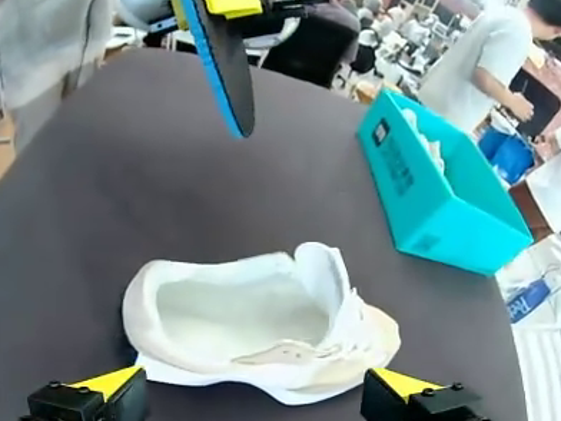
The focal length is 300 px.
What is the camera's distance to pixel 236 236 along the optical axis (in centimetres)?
37.9

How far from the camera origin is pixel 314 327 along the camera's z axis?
24.8cm

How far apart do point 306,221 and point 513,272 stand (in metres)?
1.474

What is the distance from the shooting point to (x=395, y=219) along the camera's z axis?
0.499 m

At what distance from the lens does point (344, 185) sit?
1.772 feet

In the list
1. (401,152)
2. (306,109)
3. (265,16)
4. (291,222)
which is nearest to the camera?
(265,16)

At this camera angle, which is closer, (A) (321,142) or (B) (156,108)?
(B) (156,108)

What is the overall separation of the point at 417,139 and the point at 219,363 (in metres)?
0.470

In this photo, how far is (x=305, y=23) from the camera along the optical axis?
1.402 m

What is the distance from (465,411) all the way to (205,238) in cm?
33.7

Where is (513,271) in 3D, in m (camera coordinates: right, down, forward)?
(1.273, 0.258, 1.255)

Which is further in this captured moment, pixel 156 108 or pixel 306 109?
pixel 306 109

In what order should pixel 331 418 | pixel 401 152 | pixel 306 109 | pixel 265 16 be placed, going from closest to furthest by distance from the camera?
pixel 265 16 → pixel 331 418 → pixel 401 152 → pixel 306 109

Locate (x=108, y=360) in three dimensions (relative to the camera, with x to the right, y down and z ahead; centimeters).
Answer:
(-16.4, 13.7, 22.6)

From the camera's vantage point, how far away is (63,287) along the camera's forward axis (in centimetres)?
25.5

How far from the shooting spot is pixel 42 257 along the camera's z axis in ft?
0.870

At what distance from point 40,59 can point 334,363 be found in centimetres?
91.5

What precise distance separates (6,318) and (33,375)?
0.242 feet

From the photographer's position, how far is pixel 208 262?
340 millimetres

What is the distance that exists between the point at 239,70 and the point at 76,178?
330mm

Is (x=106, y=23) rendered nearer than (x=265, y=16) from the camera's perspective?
No

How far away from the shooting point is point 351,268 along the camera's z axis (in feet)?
1.349

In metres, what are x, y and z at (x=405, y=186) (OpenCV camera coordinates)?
(0.215, -0.047, 0.489)
